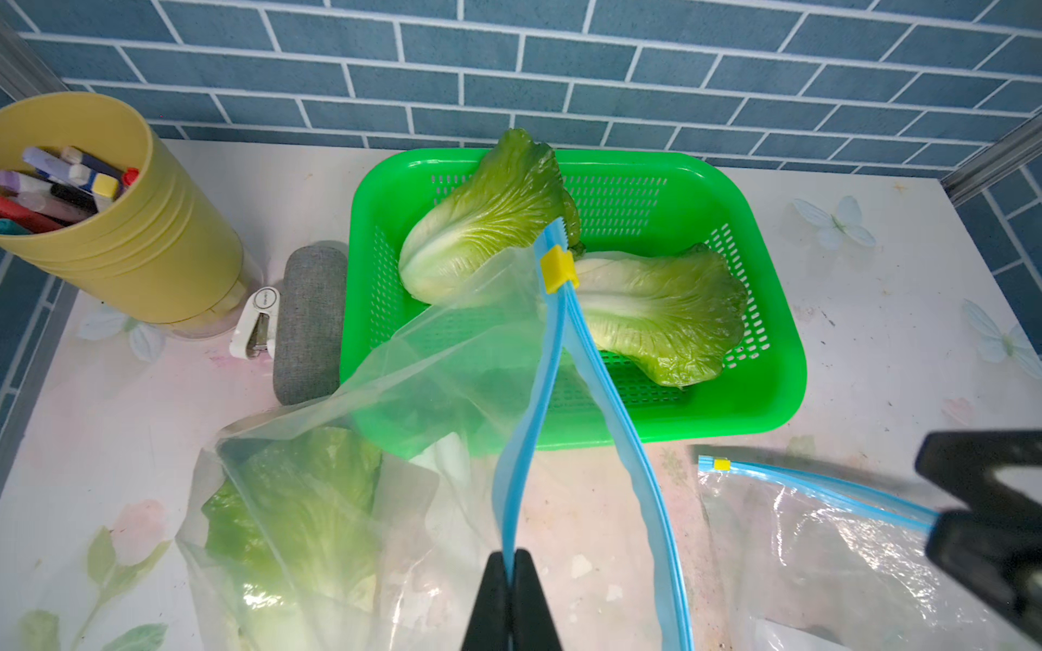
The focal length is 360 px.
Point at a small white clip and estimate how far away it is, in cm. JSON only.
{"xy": [258, 321], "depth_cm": 35.0}
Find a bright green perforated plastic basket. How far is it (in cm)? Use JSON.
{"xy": [656, 202], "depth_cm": 38.5}
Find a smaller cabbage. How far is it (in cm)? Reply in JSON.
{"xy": [664, 308], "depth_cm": 30.7}
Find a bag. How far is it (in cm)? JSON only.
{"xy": [830, 579], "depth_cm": 34.5}
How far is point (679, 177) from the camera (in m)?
0.363
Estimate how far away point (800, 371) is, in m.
0.290
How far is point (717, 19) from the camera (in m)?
0.357
